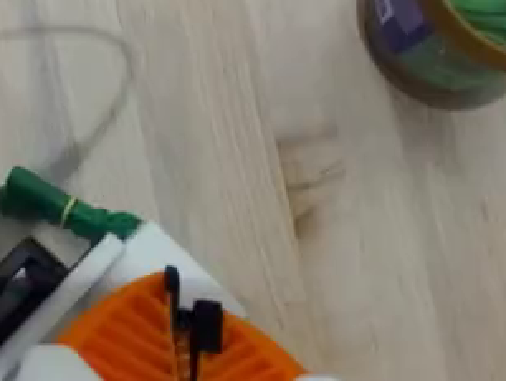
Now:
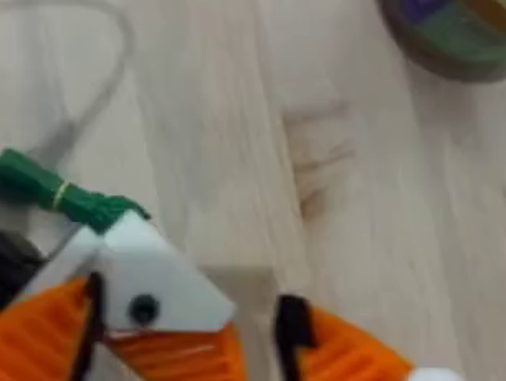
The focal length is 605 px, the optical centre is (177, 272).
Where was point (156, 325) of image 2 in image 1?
moved
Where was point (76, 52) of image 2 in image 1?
[82, 77]
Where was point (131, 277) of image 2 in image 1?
hidden
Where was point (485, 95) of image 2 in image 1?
[463, 122]
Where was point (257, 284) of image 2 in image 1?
[255, 298]
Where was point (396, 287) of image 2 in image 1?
[384, 301]
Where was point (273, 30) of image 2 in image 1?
[267, 60]
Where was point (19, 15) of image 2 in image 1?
[28, 42]
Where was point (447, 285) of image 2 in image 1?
[432, 300]
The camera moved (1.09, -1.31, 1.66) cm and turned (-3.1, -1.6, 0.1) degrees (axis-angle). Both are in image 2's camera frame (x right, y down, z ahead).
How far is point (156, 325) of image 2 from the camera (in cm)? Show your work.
Match in image 1: it moved, so can't triangulate
Depth by eye ≈ 20.7 cm
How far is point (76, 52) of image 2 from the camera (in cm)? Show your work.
Match in image 1: (82, 77)
Lens distortion: small
Corrected for the turn = (82, 77) rotated by (3.1, 1.6, -0.1) degrees = (97, 41)
Parallax in x = 97 − 76 = 21 px
Pixels from centre = 97 − 177 = -80 px
Depth = (focal length × move right − pixels from centre × move ahead) ÷ parallax = (605 × 1.09 − (-80) × 1.66) ÷ 21 = (659.45 − (-132.8)) ÷ 21 = 792.25 ÷ 21 = 37.7 cm
